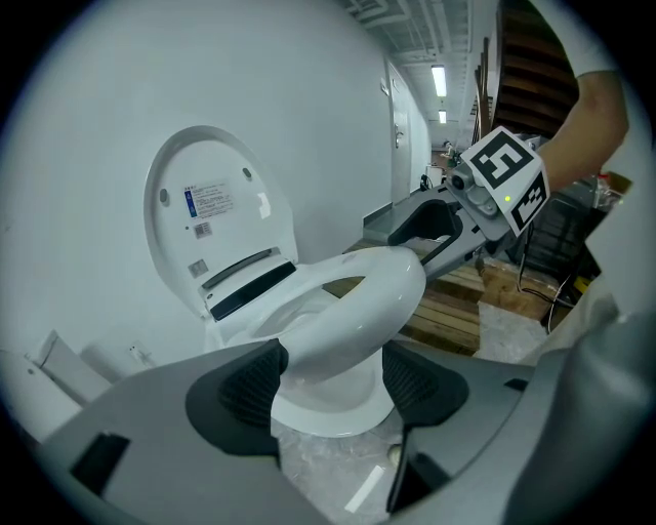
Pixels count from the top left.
- Of pixel (x=204, y=291) and the seat located at (x=359, y=298), which one is farther from the camera?
- Pixel (x=204, y=291)
- Of pixel (x=280, y=253) and pixel (x=459, y=257), which one is farther from the camera?
- Pixel (x=280, y=253)
- Of pixel (x=377, y=322) and pixel (x=470, y=316), which one is farther from the camera?
- Pixel (x=470, y=316)
- Of pixel (x=403, y=191) and pixel (x=464, y=184), which one is farther from the camera?
- Pixel (x=403, y=191)
